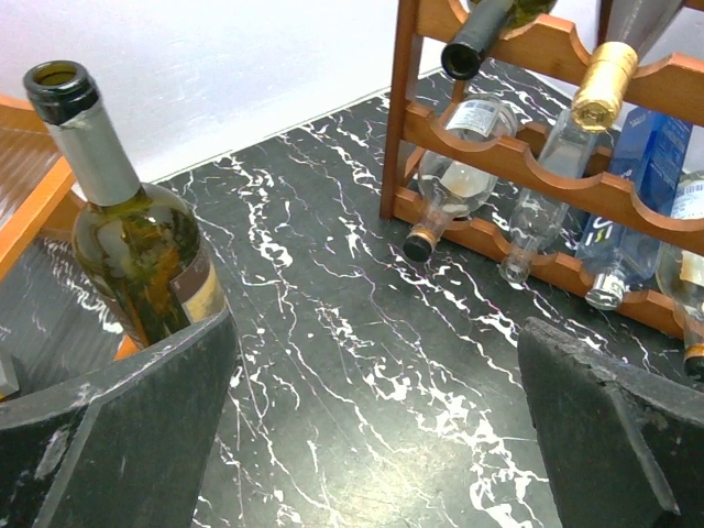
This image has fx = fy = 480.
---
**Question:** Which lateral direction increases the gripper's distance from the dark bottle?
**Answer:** Left.

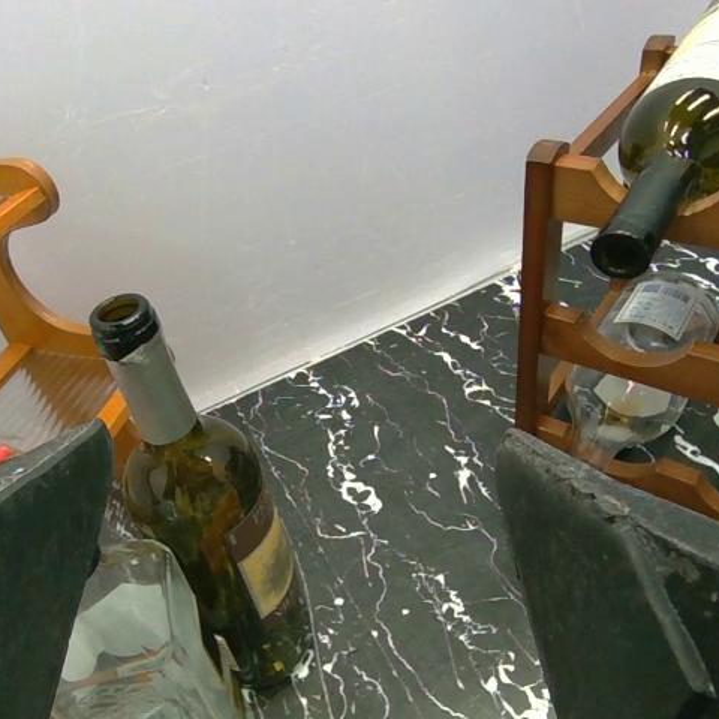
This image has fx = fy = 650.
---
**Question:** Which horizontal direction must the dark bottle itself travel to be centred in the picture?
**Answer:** Right.

